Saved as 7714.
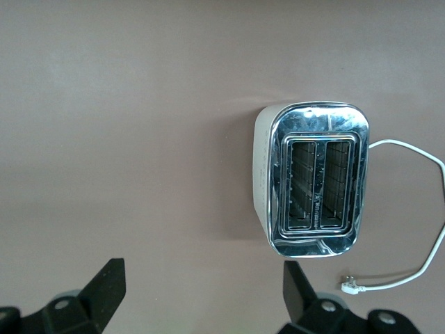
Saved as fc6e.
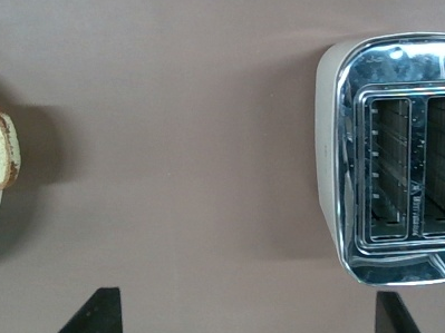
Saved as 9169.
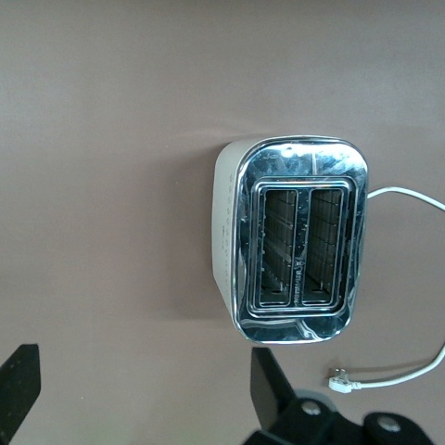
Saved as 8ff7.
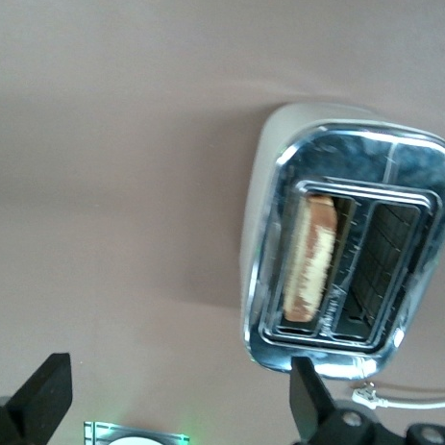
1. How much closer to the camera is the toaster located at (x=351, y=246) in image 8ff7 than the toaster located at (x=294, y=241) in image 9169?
10.2 centimeters
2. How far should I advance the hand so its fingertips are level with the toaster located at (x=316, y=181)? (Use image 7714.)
24.9 centimeters
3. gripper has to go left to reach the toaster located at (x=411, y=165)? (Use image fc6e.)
No
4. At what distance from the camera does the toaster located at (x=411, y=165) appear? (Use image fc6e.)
41.1 centimeters
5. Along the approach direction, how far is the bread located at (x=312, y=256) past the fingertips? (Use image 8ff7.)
12.9 centimeters
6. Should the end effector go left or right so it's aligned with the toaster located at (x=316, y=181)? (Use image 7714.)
Right
